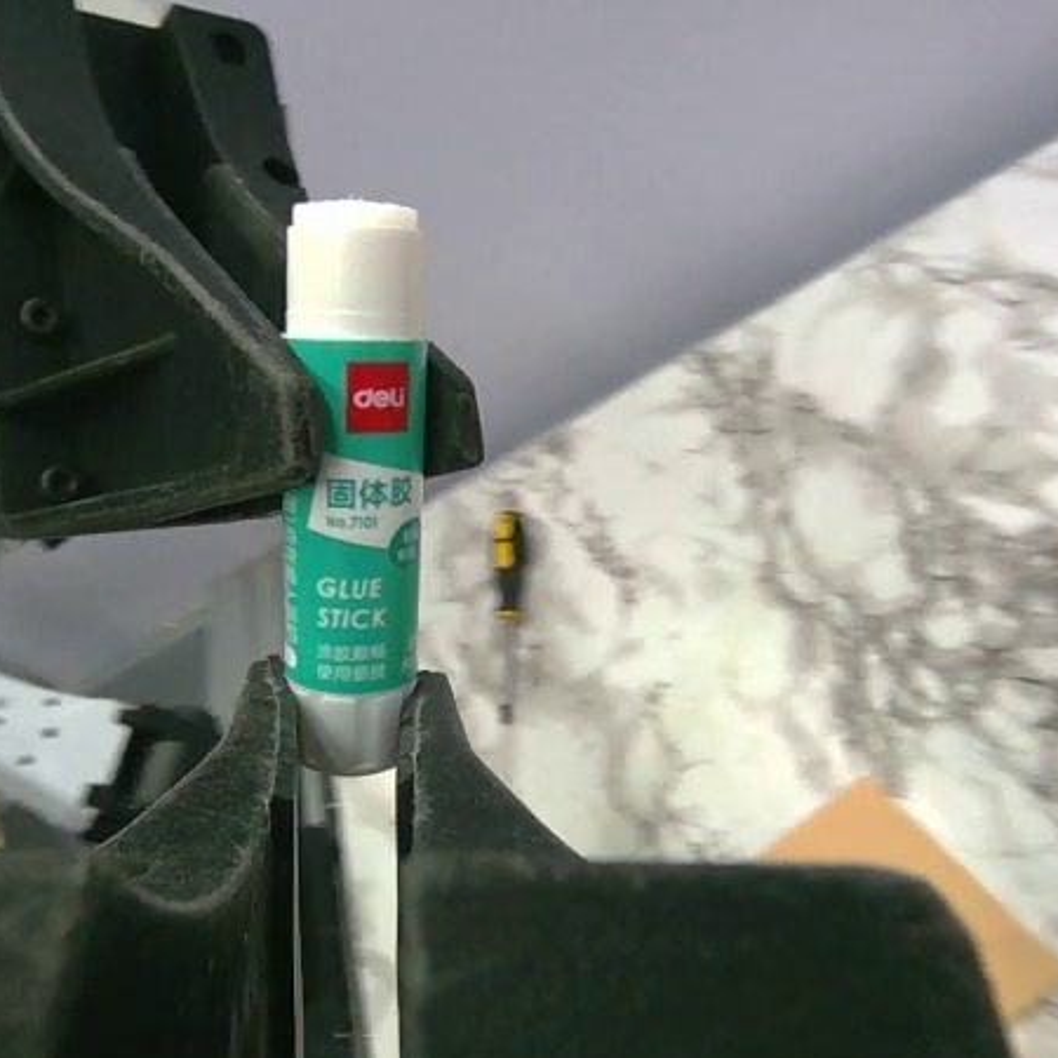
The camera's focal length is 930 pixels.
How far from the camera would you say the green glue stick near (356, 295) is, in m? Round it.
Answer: The depth is 0.11 m.
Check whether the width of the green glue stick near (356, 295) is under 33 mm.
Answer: yes
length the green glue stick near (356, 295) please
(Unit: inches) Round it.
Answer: I'd guess 3 in.
